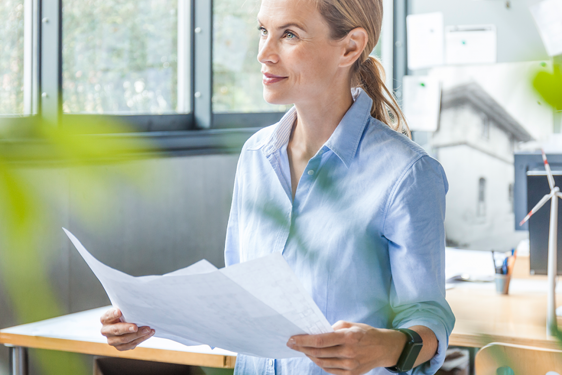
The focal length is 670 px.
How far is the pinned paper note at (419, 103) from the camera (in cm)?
355.5
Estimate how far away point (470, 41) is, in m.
3.404
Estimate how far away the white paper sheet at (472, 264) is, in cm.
251.6
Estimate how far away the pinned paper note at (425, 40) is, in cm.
352.7
